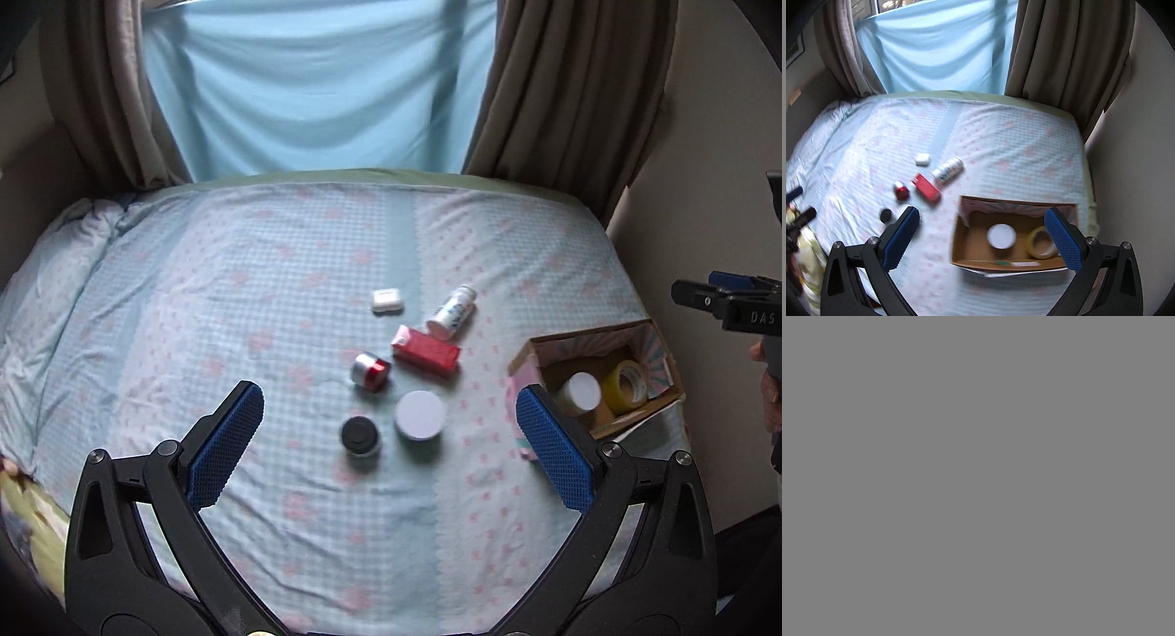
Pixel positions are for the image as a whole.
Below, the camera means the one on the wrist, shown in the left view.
Operator: Please check if the red carton at (427, 351)'s width goes beyond 44 mm.
[a] Yes
[b] No
Robot: a
Operator: Give the true size of the red carton at (427, 351) along its longest axis.
[a] 226 mm
[b] 109 mm
Robot: b
Operator: Could you tell me how far apart the checked cotton bedsheet at (244, 303) and the red carton at (427, 351) really are?
[a] 160 mm
[b] 349 mm
[c] 73 mm
[d] 34 mm
Robot: b
Operator: Can you see whether the checked cotton bedsheet at (244, 303) or the white-lidded tub at (421, 422) is farther from the camera?
[a] the white-lidded tub
[b] the checked cotton bedsheet
Robot: b
